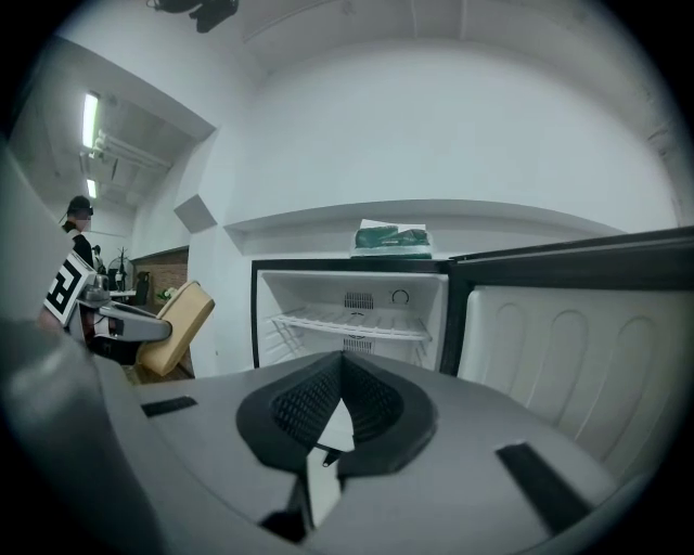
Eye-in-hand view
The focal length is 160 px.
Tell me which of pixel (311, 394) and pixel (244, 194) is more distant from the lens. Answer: pixel (244, 194)
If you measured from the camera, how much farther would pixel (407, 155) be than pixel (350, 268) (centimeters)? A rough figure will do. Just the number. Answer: 22
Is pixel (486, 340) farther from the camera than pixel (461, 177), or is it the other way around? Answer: pixel (461, 177)
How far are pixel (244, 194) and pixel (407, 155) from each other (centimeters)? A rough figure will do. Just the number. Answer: 79
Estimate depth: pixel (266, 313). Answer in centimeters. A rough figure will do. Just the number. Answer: 36
